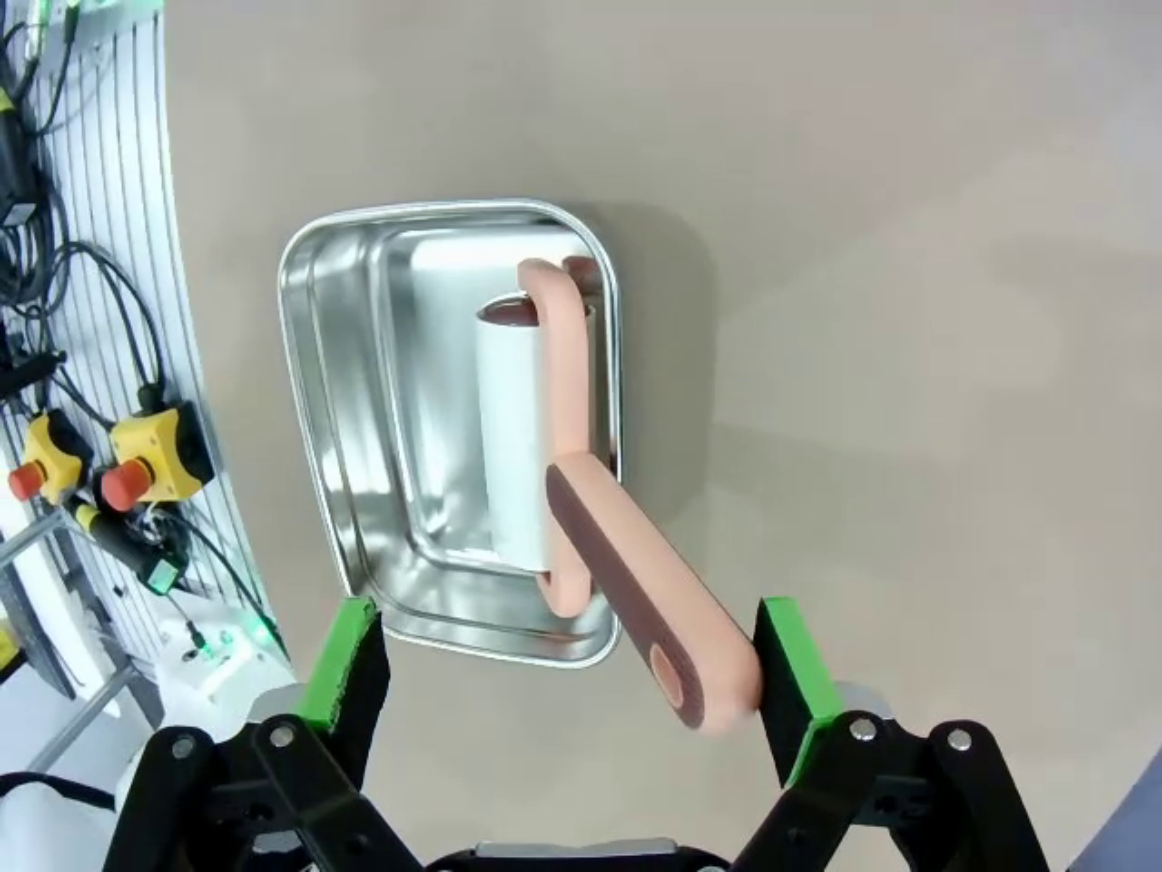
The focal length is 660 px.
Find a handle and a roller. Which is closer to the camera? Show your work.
Handle: pixel (703, 663), depth ~ 12.9 cm
Roller: pixel (563, 516), depth ~ 20.2 cm
Compare the depths: 12.9 < 20.2
Closer: handle
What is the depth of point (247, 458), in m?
0.337
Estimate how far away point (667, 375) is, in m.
0.258
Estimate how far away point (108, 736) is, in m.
0.847
